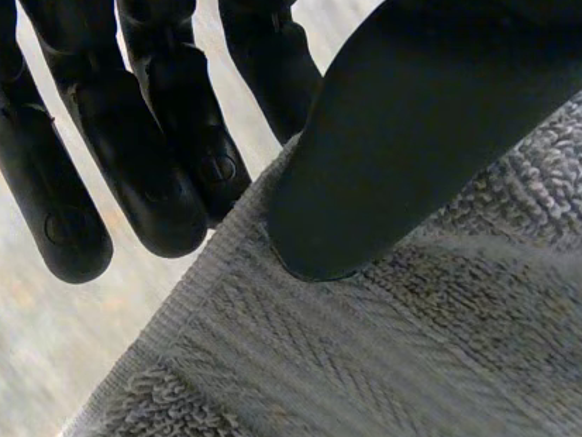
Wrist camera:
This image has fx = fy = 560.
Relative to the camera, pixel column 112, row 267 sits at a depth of 27 inches.
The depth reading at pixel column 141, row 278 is 27 inches.
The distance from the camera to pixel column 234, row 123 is 29 inches.
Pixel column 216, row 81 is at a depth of 29 inches.
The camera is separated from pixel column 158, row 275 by 28 inches.
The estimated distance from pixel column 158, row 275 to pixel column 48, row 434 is 10 inches.
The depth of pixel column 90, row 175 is 27 inches.
